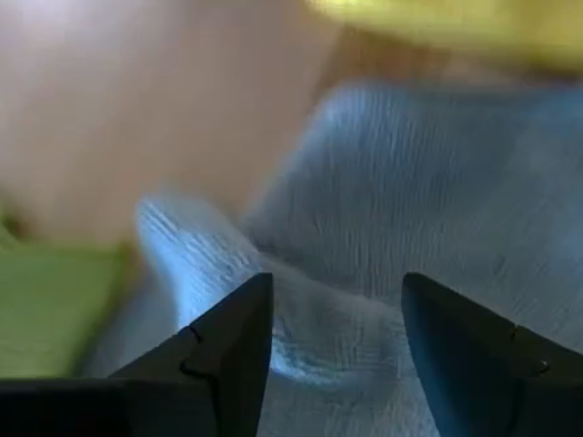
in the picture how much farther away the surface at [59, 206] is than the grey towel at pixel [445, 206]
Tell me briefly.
Around 38 mm, I think.
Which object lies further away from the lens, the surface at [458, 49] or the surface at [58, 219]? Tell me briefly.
The surface at [58, 219], by depth.
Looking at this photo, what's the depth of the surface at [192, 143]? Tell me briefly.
The camera is 172 mm from the surface at [192, 143].
